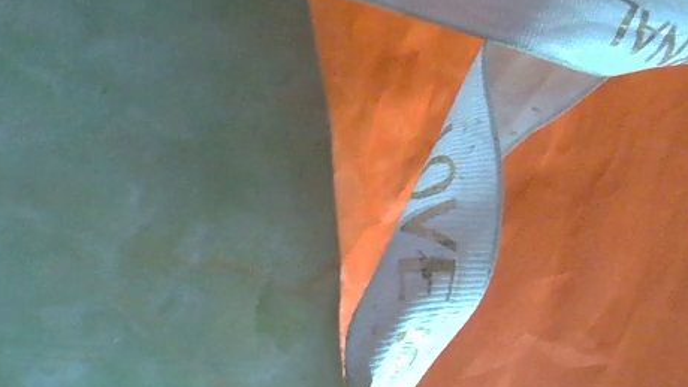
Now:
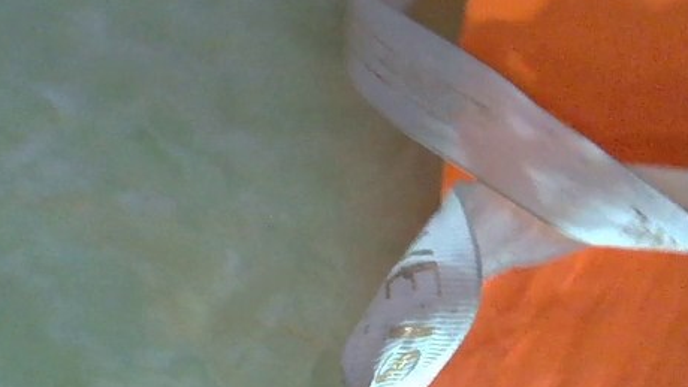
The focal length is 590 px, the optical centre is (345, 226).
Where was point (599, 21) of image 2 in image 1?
out of view
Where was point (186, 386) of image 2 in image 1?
[107, 343]
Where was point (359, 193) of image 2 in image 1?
[275, 89]
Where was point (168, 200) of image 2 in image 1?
[41, 132]
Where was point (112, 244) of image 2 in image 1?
out of view
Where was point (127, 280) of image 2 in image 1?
[12, 230]
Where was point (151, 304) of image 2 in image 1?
[46, 254]
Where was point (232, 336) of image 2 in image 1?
[151, 280]
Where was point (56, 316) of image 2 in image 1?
out of view
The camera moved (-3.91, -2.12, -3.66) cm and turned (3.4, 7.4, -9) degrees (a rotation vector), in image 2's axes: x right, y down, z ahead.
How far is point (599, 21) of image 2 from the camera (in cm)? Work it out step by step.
Match in image 1: out of view, so can't triangulate
Depth by eye ≈ 17.6 cm
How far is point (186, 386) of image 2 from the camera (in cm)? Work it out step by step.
Match in image 1: (107, 343)
Lens distortion: small
Without the rotation = (107, 343) rotated by (-3.4, -7.4, 9) degrees = (-10, 341)
Disparity in x = -10 − 186 = -196 px
Pixels from centre = -10 − 345 = -355 px
Depth = (focal length × move right − pixels from centre × move ahead) ÷ disparity = (590 × (-3.91) − (-355) × (-3.66)) ÷ (-196) = (-2306.9 − 1299.3) ÷ (-196) = -3606.2 ÷ (-196) = 18.4 cm
